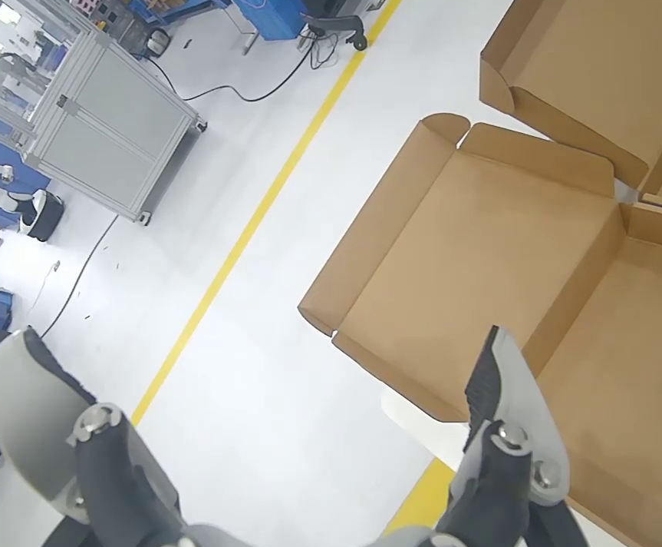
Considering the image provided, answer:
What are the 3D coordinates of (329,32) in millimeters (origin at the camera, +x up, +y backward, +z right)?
(1309, -2114, -9)

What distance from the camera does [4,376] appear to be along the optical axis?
7.8cm

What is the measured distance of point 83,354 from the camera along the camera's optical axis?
2196 mm

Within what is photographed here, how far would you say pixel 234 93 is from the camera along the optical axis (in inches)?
97.39

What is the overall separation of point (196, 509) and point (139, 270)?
149.3 cm

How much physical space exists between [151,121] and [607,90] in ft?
7.94

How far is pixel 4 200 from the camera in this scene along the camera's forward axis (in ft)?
10.56

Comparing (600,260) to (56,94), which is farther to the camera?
(56,94)

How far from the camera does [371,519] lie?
98.5 cm

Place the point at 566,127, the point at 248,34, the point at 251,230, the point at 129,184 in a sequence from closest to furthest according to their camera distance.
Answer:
the point at 566,127
the point at 251,230
the point at 129,184
the point at 248,34

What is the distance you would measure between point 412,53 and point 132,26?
3424mm

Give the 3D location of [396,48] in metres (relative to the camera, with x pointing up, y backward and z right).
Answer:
(1.012, -1.769, 0.297)

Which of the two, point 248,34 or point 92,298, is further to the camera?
point 248,34

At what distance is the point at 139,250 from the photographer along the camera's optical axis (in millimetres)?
2331

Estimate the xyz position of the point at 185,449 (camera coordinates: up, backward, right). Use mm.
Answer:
(-764, -1473, -634)

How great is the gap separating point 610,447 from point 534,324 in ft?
0.50

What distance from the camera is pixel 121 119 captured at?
214.1 centimetres

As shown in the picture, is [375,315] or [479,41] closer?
[375,315]

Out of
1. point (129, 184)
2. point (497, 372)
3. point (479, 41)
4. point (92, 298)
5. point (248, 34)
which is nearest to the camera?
point (497, 372)

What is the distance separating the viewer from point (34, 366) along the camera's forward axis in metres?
0.08

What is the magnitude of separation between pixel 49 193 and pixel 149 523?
421.5 centimetres

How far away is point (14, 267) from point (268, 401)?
12.797 ft

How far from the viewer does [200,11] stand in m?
3.56
